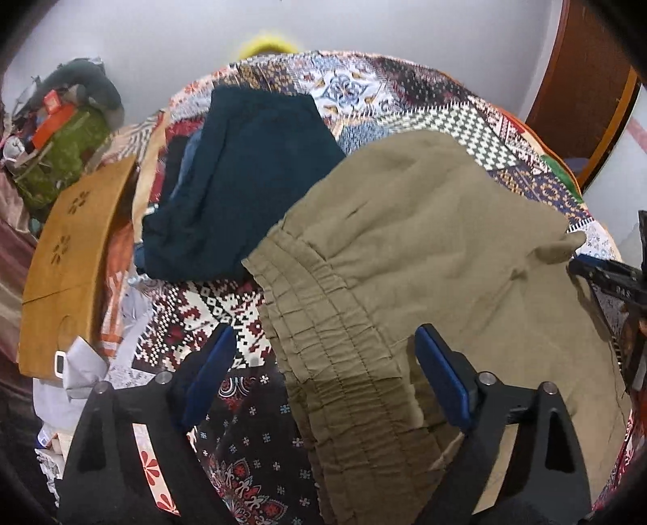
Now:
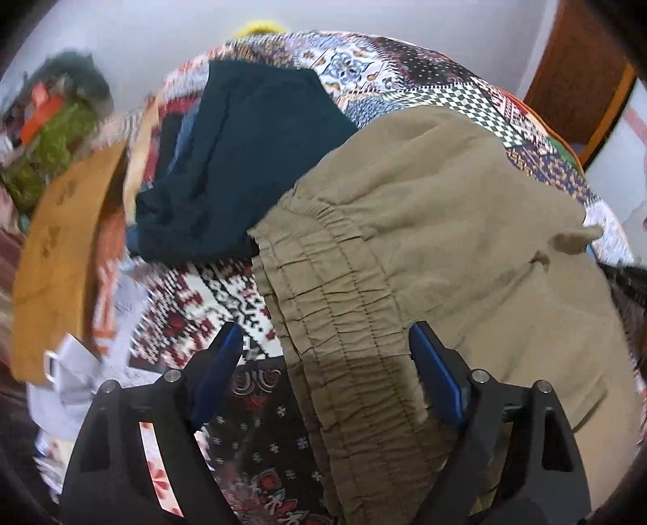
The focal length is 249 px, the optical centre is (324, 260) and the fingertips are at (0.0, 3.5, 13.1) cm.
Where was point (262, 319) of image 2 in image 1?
[247, 334]
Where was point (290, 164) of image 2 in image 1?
[282, 194]
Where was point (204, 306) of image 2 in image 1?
[201, 319]
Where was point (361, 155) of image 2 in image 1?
[342, 189]
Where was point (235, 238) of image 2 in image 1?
[230, 261]
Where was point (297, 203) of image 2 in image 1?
[286, 238]
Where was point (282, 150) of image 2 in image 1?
[276, 180]
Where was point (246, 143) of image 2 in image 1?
[243, 172]
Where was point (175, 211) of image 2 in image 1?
[178, 234]
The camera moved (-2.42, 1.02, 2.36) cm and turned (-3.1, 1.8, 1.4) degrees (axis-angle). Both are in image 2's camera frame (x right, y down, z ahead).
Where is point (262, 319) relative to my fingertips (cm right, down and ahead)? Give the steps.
Same point in image 1: (247, 334)
Lens distortion: too large to triangulate
Depth by eye ≈ 17.7 cm
Right of the camera ≈ -4.6 cm
Down from the camera ≈ 4.4 cm
From the fingertips = (right, down, depth) - fingertips = (-4.6, 4.4, 17.7) - (0.0, 3.5, 13.1) = (-4.6, 0.9, 4.6) cm
Between the fingers? no
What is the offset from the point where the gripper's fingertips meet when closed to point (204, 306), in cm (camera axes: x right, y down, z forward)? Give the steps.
Same point in image 1: (201, 319)
Lens distortion: too large to triangulate
Depth by eye ≈ 21.3 cm
Right of the camera ≈ -11.4 cm
Down from the camera ≈ 4.4 cm
From the fingertips = (right, down, depth) - fingertips = (-11.4, 4.4, 21.3) - (0.0, 3.5, 13.1) = (-11.4, 0.9, 8.2) cm
Between the fingers? no
